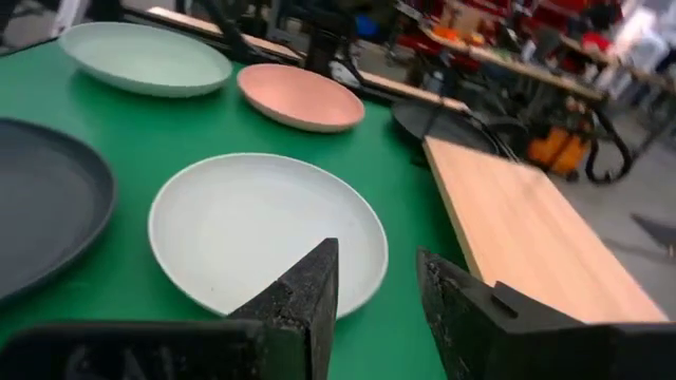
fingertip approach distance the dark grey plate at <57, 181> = 15.0 cm
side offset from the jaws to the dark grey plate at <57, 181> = Left: 22.7 cm
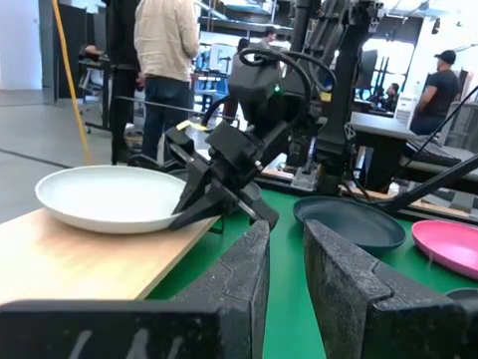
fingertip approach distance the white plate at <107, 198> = 33.2 cm
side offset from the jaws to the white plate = Left: 22.8 cm
